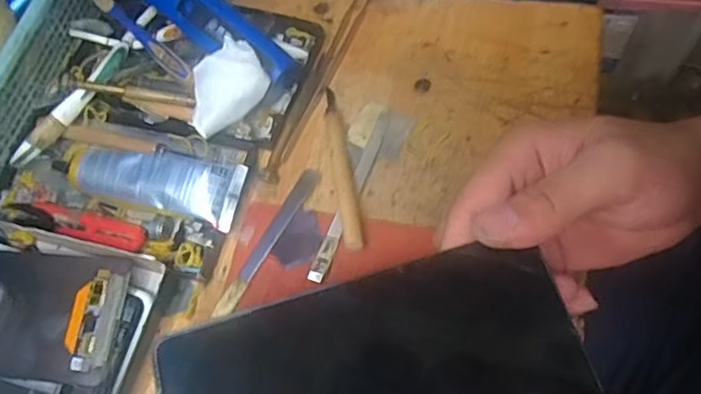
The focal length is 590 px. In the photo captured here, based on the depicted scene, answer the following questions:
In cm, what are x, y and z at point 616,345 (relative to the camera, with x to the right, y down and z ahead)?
(19.2, 10.7, 43.1)

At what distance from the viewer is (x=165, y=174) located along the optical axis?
385 millimetres

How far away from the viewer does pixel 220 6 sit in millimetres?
402

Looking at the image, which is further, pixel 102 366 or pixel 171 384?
pixel 102 366

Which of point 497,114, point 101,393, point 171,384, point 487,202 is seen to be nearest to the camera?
point 171,384

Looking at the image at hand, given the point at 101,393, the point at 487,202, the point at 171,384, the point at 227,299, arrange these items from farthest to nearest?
the point at 227,299
the point at 101,393
the point at 487,202
the point at 171,384

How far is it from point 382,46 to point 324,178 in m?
0.113

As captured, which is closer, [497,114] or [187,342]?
[187,342]

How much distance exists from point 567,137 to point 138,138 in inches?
11.33

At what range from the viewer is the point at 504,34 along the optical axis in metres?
0.426

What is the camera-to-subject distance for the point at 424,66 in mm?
424

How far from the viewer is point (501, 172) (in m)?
0.262

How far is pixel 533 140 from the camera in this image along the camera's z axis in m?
0.262

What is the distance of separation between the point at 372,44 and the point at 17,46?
9.45 inches

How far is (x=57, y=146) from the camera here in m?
0.427

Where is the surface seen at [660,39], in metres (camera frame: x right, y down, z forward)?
(0.276, -0.140, 0.529)

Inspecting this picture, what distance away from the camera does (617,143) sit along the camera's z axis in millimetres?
241

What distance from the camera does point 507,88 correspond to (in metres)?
0.409

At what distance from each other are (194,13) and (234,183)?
119 mm

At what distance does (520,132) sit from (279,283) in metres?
0.175

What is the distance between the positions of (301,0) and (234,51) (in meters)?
0.111

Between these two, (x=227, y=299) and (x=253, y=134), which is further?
(x=253, y=134)

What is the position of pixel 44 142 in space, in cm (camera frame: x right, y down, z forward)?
(-21.3, -3.8, 41.3)
